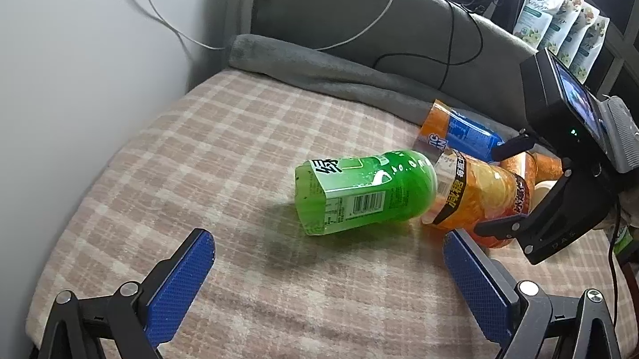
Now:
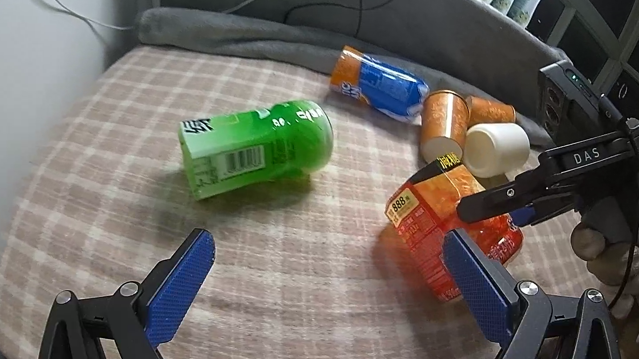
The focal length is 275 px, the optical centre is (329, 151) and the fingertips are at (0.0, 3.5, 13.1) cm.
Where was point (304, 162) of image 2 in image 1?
[413, 209]
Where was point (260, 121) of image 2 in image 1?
[382, 168]
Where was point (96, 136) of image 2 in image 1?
[190, 154]
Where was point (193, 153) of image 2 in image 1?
[327, 193]
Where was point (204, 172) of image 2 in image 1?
[334, 211]
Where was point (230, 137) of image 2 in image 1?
[358, 180]
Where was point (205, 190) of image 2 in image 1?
[329, 227]
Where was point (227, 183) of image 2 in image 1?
[349, 223]
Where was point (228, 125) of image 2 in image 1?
[355, 169]
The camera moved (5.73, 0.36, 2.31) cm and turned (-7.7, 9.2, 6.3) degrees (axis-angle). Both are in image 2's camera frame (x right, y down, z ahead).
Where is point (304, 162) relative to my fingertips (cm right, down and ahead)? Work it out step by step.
Same point in image 1: (413, 209)
Lens distortion: too large to triangulate
Depth by eye ≈ 21.4 cm
Right of the camera = (x − centre x) × depth ÷ focal length = (304 − 329) × 21.4 ÷ 275 = -1.9 cm
Down from the camera = (y − centre y) × depth ÷ focal length = (162 − 151) × 21.4 ÷ 275 = 0.9 cm
Offset = (right, down, depth) − fingertips = (-1.9, 0.9, 21.4) − (0.0, 3.5, 13.1) = (-1.9, -2.6, 8.3) cm
If I closed now, would that point be between the fingertips? no
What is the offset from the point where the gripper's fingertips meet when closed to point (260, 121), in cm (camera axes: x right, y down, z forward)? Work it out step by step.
Same point in image 1: (382, 168)
Lens distortion: small
With the camera's turn undone = (382, 168) rotated by (7.7, -9.2, -6.3) degrees = (337, 128)
Parallax in x = 337 − 260 = 77 px
Pixels from centre = 337 − 329 = 8 px
Depth = (focal length × move right − pixels from centre × move ahead) ÷ parallax = (275 × 5.73 − 8 × 2.31) ÷ 77 = (1575.75 − 18.48) ÷ 77 = 1557.27 ÷ 77 = 20.2 cm
Right of the camera = (x − centre x) × depth ÷ focal length = (260 − 329) × 20.2 ÷ 275 = -5.1 cm
Down from the camera = (y − centre y) × depth ÷ focal length = (121 − 151) × 20.2 ÷ 275 = -2.2 cm
Offset = (right, down, depth) − fingertips = (-5.1, -2.2, 20.2) − (0.0, 3.5, 13.1) = (-5.1, -5.7, 7.1) cm
If I closed now, would that point be between the fingertips? no
